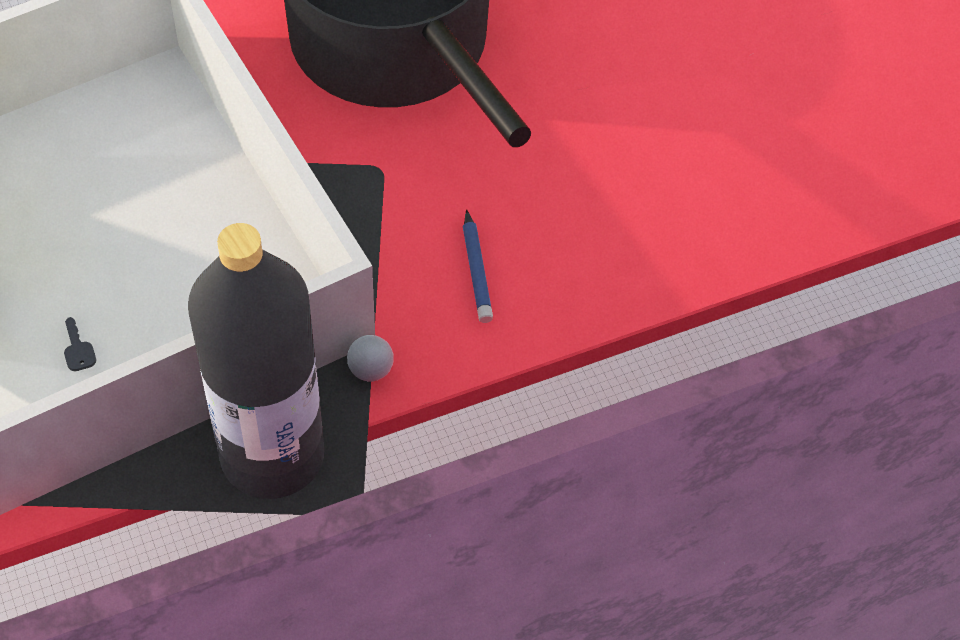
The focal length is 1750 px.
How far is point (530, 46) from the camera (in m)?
1.720
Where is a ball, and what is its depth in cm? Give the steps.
Position in the image: (370, 358)
Opposite edges: (354, 341), (386, 374)
Size in the image = √((386 − 354)² + (374 − 341)²) = 46 px
Actual size ≈ 3.9 cm
Depth = focal length × actual size ÷ size in the image = 1750 × 3.9 ÷ 46 = 148.4 cm
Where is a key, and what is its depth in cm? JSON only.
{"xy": [78, 349], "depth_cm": 151.5}
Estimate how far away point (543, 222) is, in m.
1.608
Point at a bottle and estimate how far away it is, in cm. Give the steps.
Position in the image: (258, 366)
Opposite edges: (200, 366), (314, 354)
Size in the image = √((314 − 200)² + (366 − 354)²) = 115 px
Actual size ≈ 8.5 cm
Depth = focal length × actual size ÷ size in the image = 1750 × 8.5 ÷ 115 = 129.3 cm
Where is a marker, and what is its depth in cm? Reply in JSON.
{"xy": [477, 270], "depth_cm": 156.3}
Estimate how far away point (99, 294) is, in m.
1.550
